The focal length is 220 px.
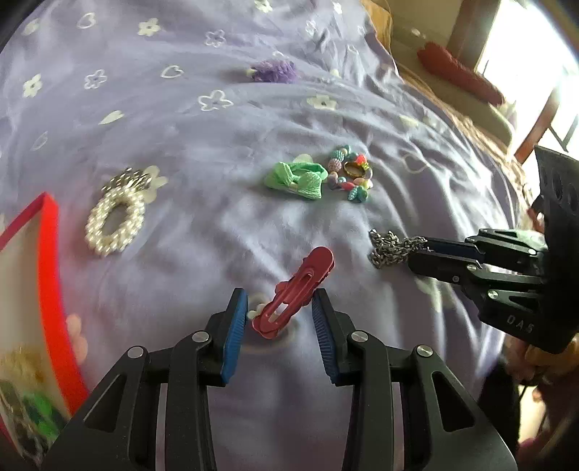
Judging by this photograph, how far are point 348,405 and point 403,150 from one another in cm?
27.5

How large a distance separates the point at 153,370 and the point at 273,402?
6.8 cm

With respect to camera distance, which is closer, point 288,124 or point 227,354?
point 227,354

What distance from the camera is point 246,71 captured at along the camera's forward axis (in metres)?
0.299

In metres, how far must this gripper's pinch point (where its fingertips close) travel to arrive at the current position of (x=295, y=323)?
0.019

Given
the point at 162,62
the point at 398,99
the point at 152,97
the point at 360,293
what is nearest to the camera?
the point at 360,293

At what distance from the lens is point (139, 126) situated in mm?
195

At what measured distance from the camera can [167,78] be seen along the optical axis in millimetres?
253

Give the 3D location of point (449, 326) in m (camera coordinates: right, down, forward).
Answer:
(0.128, 0.066, 0.122)

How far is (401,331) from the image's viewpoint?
0.122m

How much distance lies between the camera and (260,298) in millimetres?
132

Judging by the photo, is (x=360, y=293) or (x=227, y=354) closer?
(x=227, y=354)

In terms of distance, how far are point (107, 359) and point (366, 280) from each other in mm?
183

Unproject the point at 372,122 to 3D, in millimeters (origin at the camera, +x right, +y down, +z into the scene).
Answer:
(126, -157, 254)

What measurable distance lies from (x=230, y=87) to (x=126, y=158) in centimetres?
17.9

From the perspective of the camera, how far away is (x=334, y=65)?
16.46 inches

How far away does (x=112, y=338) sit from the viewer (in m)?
0.104

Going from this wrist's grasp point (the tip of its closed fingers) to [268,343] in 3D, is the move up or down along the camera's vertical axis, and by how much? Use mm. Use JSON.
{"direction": "down", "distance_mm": 24}

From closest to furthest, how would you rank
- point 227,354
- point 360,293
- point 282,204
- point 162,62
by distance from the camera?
point 227,354 → point 360,293 → point 282,204 → point 162,62

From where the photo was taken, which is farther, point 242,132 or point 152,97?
point 152,97

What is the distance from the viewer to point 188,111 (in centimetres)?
21.6

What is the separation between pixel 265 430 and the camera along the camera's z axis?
8.7 cm

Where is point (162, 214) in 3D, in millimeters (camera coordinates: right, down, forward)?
(-89, -18, 153)

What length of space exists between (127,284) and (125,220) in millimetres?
51

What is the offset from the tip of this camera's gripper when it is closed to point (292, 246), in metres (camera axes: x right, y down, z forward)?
(0.009, -0.030, 0.024)

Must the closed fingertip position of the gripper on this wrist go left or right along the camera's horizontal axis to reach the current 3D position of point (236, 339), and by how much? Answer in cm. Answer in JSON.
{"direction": "left", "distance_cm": 1.8}

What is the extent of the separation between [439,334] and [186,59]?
1.647 ft
